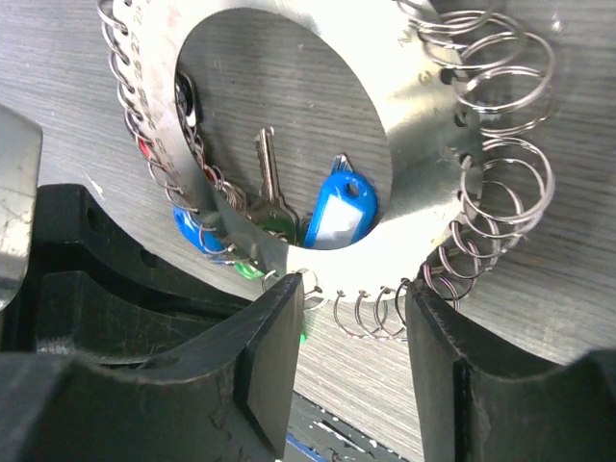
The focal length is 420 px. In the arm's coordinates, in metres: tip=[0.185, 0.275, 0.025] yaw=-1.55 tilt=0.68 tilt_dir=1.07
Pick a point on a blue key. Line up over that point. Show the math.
Blue key: pixel (187, 225)
Going straight down, the gripper lands at: (370, 271)
Error right in the image ≈ -0.097 m
Error up in the image ≈ -0.007 m, ignoring height (the point only appears above the landing spot because of the viewpoint)
Image right, in the arm's axes = (cos(yaw), sin(yaw)) = (cos(-1.55), sin(-1.55)) = (0.021, -1.000)
Image up, in the arm's axes = (-sin(yaw), cos(yaw)) = (1.000, 0.021)
Move = error right · image right + error up · image up = -0.097 · (0.021, -1.000) + (-0.007) · (1.000, 0.021) = (-0.009, 0.097) m
New position = tip + move = (0.185, 0.275) + (-0.009, 0.097) = (0.176, 0.372) m
Length of the move = √((-0.009)² + 0.097²) = 0.097 m
Lined up already (within 0.02 m)? 0.097 ≥ 0.02, so no
